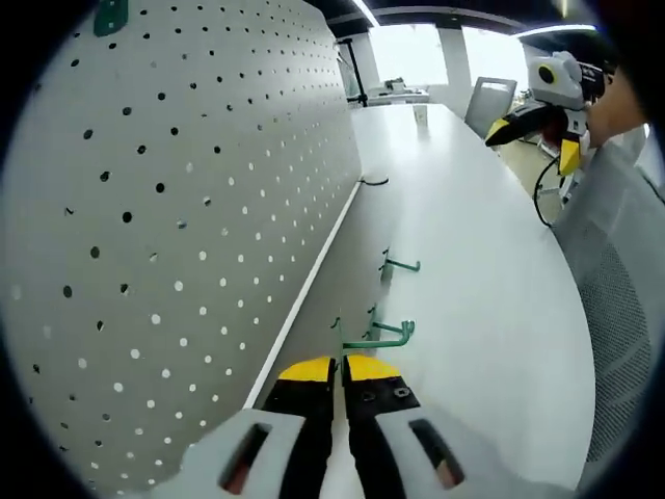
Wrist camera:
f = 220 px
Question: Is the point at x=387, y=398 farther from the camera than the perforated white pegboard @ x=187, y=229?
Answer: no

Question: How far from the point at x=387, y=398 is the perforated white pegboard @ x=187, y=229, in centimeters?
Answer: About 13.4cm.

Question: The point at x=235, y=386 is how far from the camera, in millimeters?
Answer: Roughly 147mm.

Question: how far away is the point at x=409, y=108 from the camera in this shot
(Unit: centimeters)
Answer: It's roughly 118.4cm from the lens.

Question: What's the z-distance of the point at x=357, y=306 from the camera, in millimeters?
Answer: About 225mm from the camera.

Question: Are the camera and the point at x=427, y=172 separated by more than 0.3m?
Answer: yes

